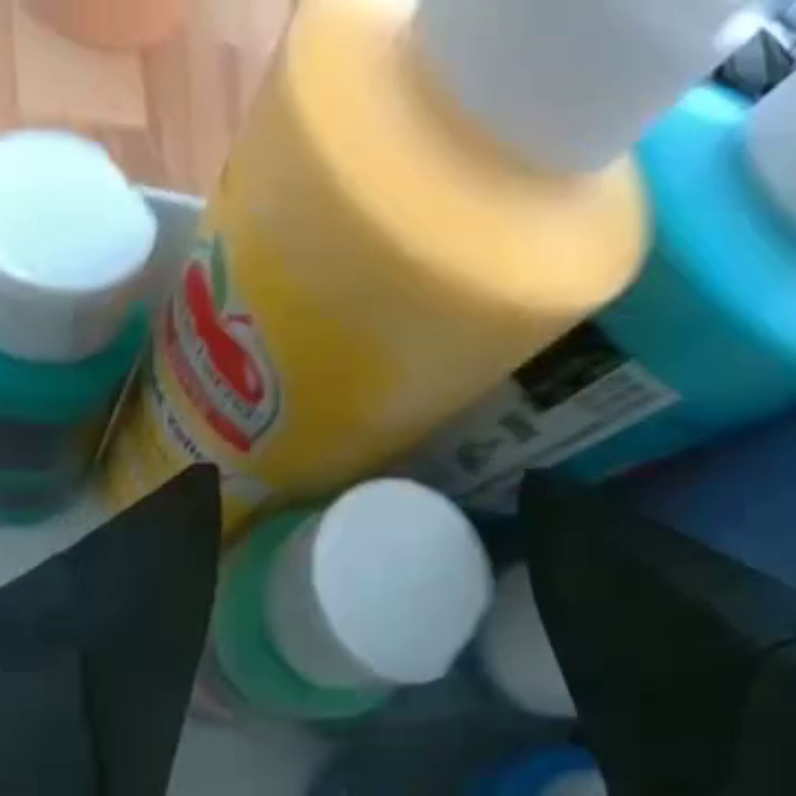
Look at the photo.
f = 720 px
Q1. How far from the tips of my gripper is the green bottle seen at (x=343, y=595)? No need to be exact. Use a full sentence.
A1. Distance from the claw tips to the green bottle seen at (x=343, y=595) is estimated at 2 cm.

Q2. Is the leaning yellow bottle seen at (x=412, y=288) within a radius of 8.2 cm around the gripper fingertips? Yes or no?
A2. yes

